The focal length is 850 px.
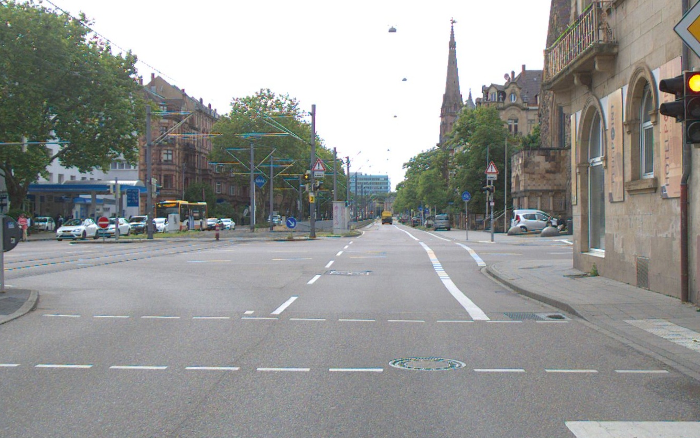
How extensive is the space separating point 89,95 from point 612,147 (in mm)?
61555

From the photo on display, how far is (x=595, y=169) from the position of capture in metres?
20.7

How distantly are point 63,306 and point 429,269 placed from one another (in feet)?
40.1

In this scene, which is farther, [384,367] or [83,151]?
[83,151]

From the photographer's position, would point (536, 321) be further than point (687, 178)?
No

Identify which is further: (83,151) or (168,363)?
(83,151)

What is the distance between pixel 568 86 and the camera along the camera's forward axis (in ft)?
71.7

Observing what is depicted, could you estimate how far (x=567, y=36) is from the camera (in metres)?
20.0

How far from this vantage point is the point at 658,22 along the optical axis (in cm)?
1478

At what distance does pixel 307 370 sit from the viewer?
809 centimetres

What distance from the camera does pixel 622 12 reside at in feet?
55.7

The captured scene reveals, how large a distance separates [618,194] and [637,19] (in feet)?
11.4

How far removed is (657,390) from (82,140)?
7416 centimetres

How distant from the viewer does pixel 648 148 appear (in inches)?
644

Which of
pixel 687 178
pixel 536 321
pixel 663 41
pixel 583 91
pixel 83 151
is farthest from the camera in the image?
pixel 83 151

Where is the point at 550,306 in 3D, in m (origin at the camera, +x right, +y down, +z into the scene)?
(3.43, 1.42, 14.33)

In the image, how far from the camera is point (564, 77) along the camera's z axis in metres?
20.4

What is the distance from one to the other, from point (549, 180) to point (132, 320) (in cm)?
6275

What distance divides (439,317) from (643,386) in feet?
17.4

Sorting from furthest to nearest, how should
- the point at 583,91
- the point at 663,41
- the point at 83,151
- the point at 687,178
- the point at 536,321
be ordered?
the point at 83,151, the point at 583,91, the point at 663,41, the point at 687,178, the point at 536,321

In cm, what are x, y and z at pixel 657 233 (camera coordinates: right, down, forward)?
(555, 26, 1498)

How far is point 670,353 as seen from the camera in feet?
29.8

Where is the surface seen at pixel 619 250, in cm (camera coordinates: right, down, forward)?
(563, 63, 1739)
